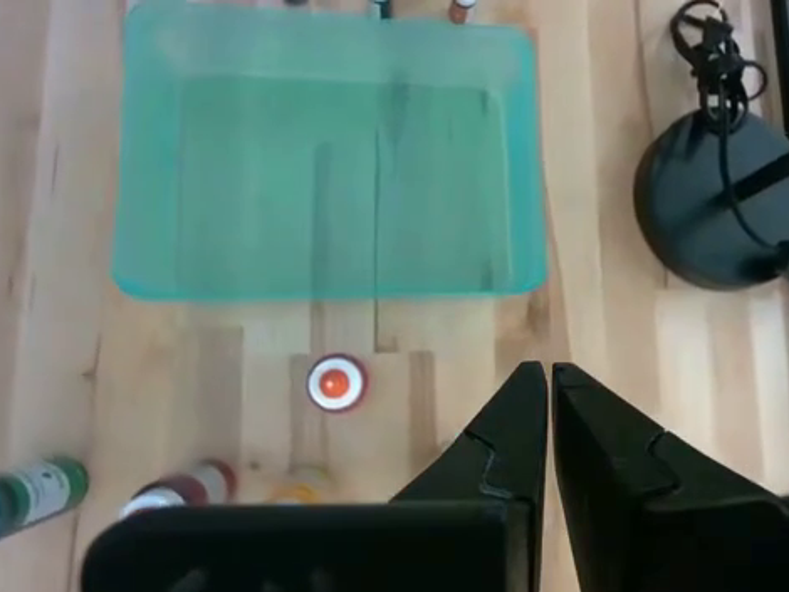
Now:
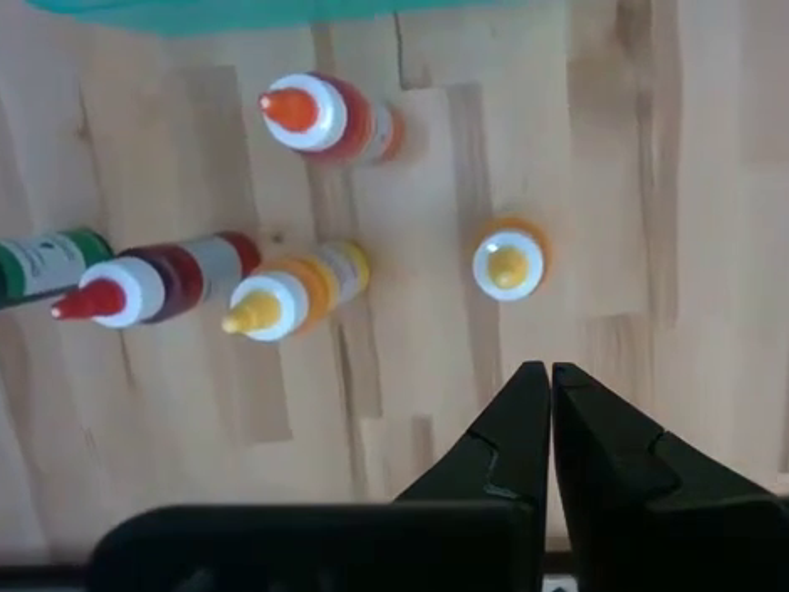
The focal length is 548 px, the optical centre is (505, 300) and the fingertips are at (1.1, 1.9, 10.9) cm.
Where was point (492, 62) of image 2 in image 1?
[443, 337]
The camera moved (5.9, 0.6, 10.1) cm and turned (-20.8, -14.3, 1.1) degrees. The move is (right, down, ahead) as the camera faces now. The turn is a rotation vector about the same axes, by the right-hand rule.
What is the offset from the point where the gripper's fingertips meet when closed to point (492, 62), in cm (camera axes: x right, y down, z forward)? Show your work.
Match in image 1: (443, 337)
Lens distortion: small
Without the rotation = (443, 337) rotated by (20.8, 14.3, -1.1) degrees = (581, 132)
Shift in x = 581 - 492 = 89 px
Pixels from centre = 581 - 505 = 76 px
Depth = (focal length * move right - pixels from centre * move ahead) / shift = (548 * 5.9 - 76 * 10.1) / 89 = (3233.2 - 767.6) / 89 = 2465.6 / 89 = 27.7 cm
Right of the camera = (x - centre x) * depth / focal length = (492 - 505) * 27.7 / 548 = -0.7 cm
Down from the camera = (y - centre y) * depth / focal length = (62 - 300) * 27.7 / 548 = -12.0 cm
Offset = (right, down, depth) - fingertips = (-0.7, -12.0, 27.7) - (1.1, 1.9, 10.9) = (-1.8, -13.9, 16.8) cm
Would the fingertips close on that exact spot? no
